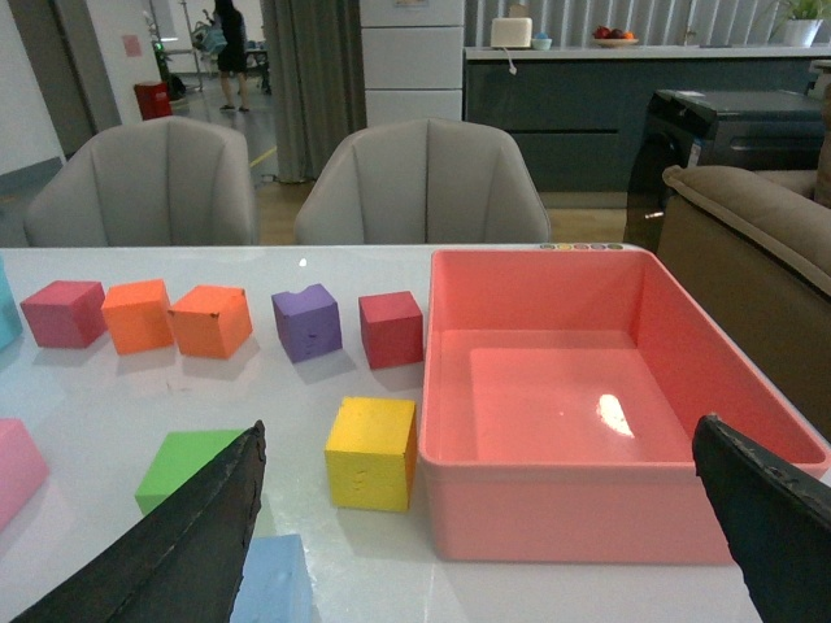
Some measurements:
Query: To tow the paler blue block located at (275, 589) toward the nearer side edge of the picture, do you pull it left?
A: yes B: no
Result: A
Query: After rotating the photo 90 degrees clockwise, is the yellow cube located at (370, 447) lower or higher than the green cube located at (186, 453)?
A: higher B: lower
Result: B
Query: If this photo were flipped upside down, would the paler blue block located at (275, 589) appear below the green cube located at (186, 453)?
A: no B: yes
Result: A
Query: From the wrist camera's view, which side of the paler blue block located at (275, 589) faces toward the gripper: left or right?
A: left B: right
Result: B
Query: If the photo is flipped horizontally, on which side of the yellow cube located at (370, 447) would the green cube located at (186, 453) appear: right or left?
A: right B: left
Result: A
